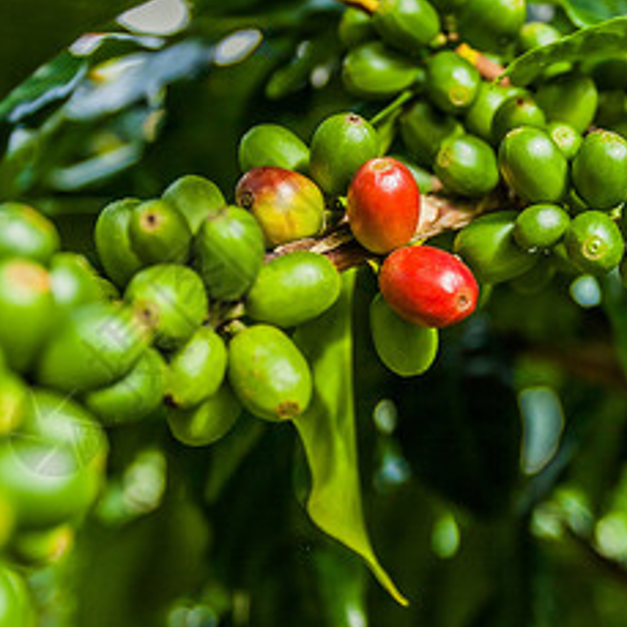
> How much distance separates the camera from the red coffee cherry at column 428, row 286? Use a full sentence.
Judging by eye, the red coffee cherry at column 428, row 286 is 250 millimetres from the camera.
> How much distance separates the camera from the green leaf at column 26, row 31? Use a full sentence.
Judging by eye, the green leaf at column 26, row 31 is 313 millimetres from the camera.
> How much distance separates the camera from the green coffee cherry at column 50, row 461? Use a full sentence.
Judging by eye, the green coffee cherry at column 50, row 461 is 202 millimetres from the camera.
> How much distance separates the camera from pixel column 250, row 513? Use a full sentence.
Judging by eye, pixel column 250, row 513 is 392 millimetres from the camera.
> How much distance separates the camera from pixel column 329, row 362? Use a full sentence.
Judging by eye, pixel column 329, row 362 is 283 millimetres from the camera.
> How much distance separates the camera from pixel column 406, row 387? Use a full sentence.
Judging by eye, pixel column 406, row 387 is 411 millimetres from the camera.
> Say the depth of pixel column 225, row 266. Use a full sentence.
The estimated depth of pixel column 225, row 266 from the camera is 242 millimetres.
> Compute the norm of the vector from the green leaf at column 26, row 31 to the red coffee cherry at column 428, row 286. Use a full sentence.
The direct distance between the green leaf at column 26, row 31 and the red coffee cherry at column 428, row 286 works out to 100 millimetres.
